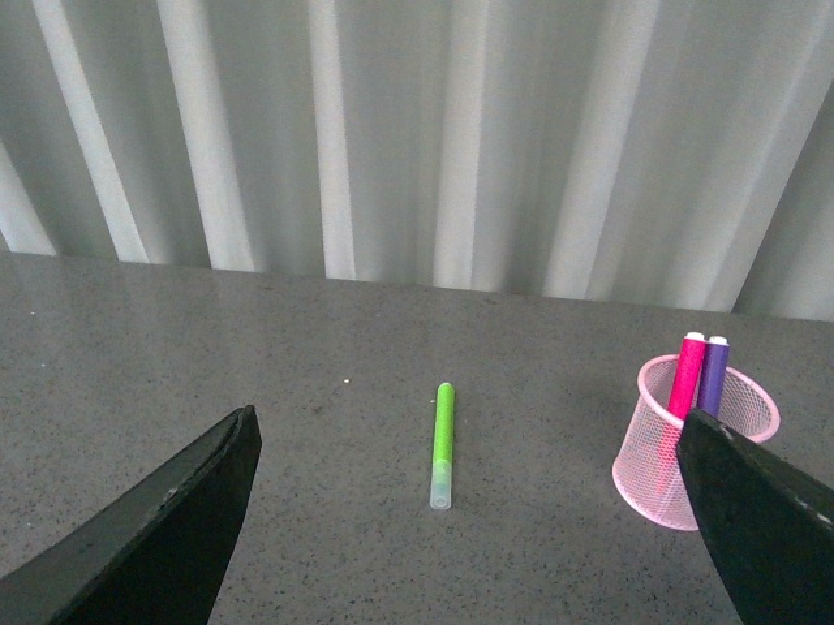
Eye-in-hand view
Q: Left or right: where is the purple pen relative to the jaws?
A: Going by the photo, right.
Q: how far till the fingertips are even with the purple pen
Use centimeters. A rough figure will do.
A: Close to 22 centimeters.
